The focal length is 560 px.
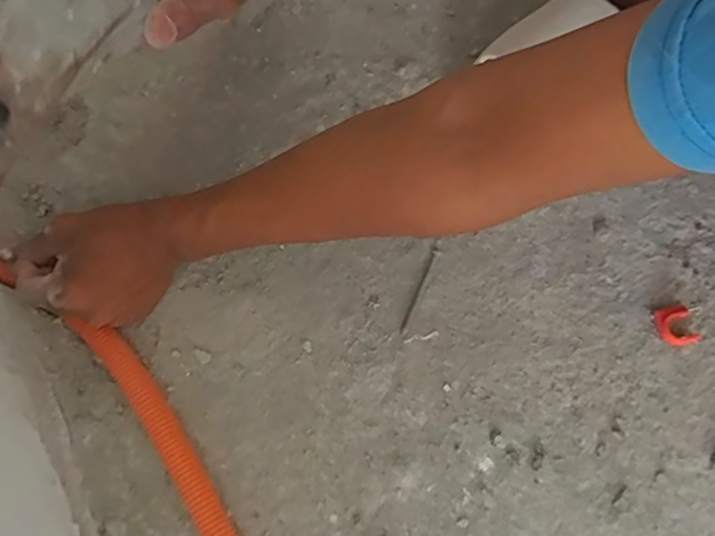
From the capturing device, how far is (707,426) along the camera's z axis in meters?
0.41

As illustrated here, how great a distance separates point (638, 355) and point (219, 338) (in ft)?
1.06

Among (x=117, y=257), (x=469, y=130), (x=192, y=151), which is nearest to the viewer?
(x=469, y=130)

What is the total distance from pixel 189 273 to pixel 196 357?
68mm

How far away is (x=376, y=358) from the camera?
42.4 cm

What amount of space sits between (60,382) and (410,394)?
9.84 inches

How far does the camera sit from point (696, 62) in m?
0.17

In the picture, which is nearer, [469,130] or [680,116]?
[680,116]

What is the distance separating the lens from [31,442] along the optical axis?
1.150 ft

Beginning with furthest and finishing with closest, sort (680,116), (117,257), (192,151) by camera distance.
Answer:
(192,151), (117,257), (680,116)

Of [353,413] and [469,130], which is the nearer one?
[469,130]

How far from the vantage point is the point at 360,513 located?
15.35 inches

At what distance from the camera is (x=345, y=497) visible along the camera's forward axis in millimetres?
394

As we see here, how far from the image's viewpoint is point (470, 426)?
40.9 cm

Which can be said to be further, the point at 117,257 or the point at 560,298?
the point at 560,298

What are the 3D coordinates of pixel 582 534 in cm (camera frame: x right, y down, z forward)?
(15.6, 18.4, 38.7)

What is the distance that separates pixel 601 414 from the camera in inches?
16.33

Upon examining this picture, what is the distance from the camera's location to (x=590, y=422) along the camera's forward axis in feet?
1.35

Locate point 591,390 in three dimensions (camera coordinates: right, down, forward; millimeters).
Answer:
(177, 93, 421)

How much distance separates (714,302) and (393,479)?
0.29m

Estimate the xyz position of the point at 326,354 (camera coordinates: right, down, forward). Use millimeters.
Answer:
(-23, 65, 425)

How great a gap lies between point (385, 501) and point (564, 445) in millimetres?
136

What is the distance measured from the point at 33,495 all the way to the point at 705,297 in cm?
49.8
